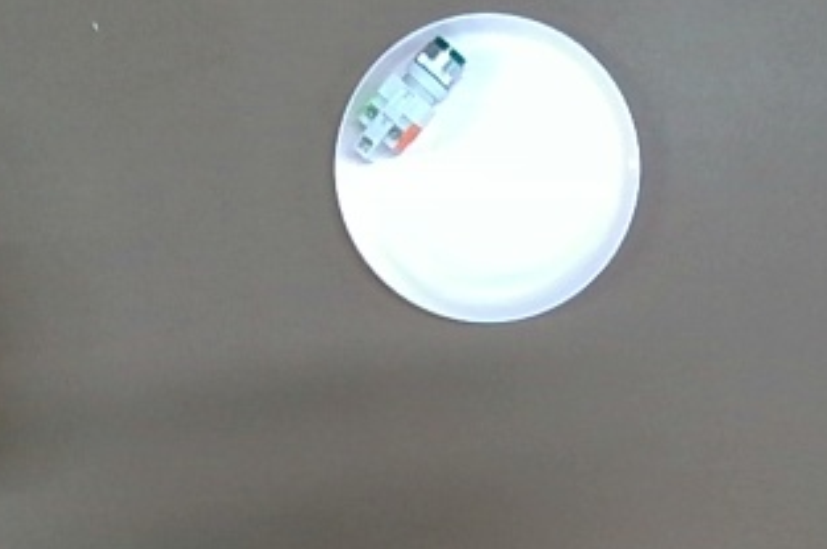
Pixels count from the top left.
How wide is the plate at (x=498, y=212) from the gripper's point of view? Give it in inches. 7.2 inches.
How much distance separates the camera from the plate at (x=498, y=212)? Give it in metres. 0.637 metres.
